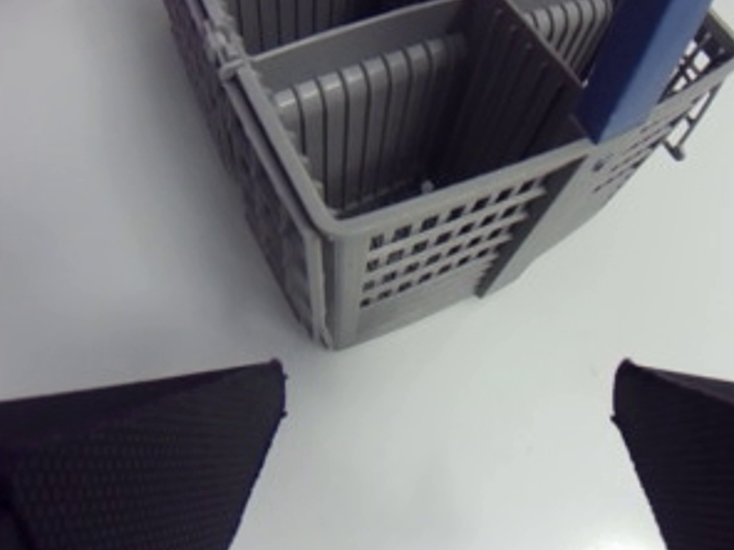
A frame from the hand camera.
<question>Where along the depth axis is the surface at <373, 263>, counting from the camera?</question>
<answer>14.4 cm</answer>
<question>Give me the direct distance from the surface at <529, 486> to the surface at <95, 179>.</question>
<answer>23.2 cm</answer>
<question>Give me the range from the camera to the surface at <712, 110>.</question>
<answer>28.3 cm</answer>
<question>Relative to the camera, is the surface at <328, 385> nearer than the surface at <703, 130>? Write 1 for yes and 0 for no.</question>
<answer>1</answer>
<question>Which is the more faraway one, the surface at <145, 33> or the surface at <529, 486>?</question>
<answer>the surface at <145, 33></answer>
